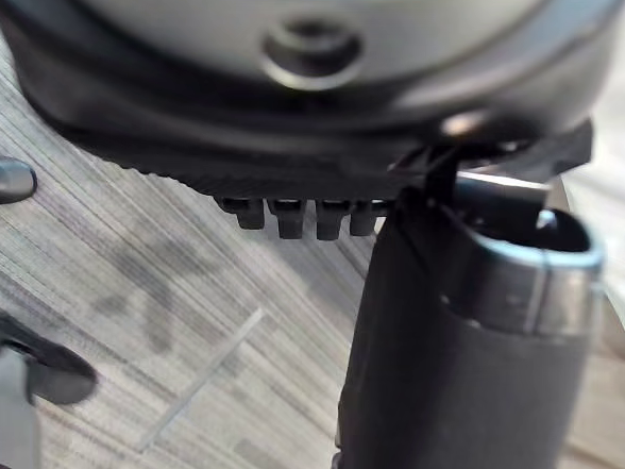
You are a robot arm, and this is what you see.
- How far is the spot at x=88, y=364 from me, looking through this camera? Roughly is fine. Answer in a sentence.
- The distance between the camera and the spot at x=88, y=364 comes out to 55 centimetres.
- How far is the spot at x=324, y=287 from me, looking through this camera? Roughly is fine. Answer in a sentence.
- The distance between the camera and the spot at x=324, y=287 comes out to 76 centimetres.
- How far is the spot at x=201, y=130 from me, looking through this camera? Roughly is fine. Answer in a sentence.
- The distance between the camera and the spot at x=201, y=130 comes out to 6 centimetres.
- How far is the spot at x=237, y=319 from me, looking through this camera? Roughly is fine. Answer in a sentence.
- The distance between the camera and the spot at x=237, y=319 comes out to 67 centimetres.
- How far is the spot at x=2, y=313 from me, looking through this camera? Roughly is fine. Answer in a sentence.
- The distance between the camera and the spot at x=2, y=313 comes out to 48 centimetres.
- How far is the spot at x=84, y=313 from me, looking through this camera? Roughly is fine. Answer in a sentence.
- The distance between the camera and the spot at x=84, y=313 comes out to 54 centimetres.
